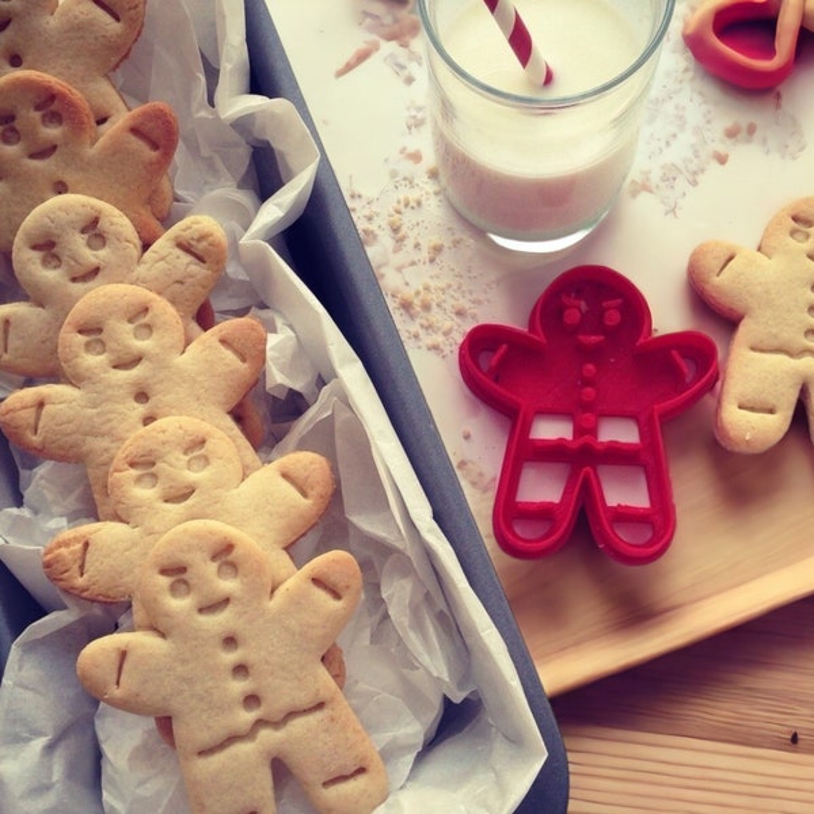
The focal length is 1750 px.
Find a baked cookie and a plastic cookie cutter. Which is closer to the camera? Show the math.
Baked cookie: pixel (181, 495), depth ≈ 48.1 cm
Plastic cookie cutter: pixel (588, 415), depth ≈ 54.5 cm
Compare the depths: 48.1 < 54.5
Closer to the camera: baked cookie
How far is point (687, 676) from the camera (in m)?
0.562
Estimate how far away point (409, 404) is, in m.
0.505
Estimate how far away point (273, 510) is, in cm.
48.4
